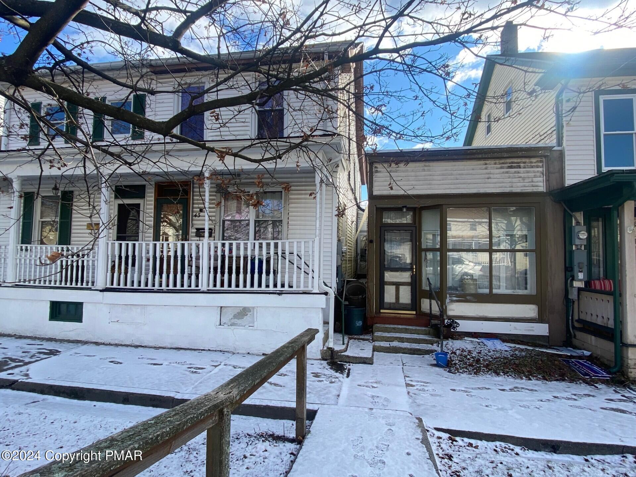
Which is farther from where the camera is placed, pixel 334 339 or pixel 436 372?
pixel 334 339

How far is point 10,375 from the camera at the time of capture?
196 inches

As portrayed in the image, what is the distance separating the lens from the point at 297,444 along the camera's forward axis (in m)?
3.25

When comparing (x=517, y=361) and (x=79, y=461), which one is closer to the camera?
(x=79, y=461)

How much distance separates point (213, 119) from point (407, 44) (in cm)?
597

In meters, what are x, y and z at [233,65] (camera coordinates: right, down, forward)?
(-1.26, -2.57, 5.18)

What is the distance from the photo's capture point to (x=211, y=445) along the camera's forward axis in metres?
1.77

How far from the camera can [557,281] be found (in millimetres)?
7105

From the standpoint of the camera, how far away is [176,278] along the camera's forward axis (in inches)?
305

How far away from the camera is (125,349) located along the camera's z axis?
6.55m

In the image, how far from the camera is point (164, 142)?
3760 mm

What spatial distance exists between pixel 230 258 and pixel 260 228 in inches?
40.6

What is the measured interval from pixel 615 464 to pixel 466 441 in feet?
4.23

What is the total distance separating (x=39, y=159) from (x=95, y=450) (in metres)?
3.54

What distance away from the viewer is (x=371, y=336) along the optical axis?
7.35m

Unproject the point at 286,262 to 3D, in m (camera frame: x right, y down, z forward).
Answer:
(-0.59, 0.46, 6.57)

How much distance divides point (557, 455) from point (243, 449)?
296 centimetres

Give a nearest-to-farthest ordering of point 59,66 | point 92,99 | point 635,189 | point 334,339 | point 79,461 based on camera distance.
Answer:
point 79,461
point 92,99
point 59,66
point 635,189
point 334,339

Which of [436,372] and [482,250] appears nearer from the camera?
[436,372]

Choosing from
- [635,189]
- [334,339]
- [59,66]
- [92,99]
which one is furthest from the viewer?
[334,339]

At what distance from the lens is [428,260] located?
308 inches

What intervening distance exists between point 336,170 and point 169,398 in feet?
18.0

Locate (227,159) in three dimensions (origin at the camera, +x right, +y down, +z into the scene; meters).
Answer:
(-1.87, -1.62, 7.19)
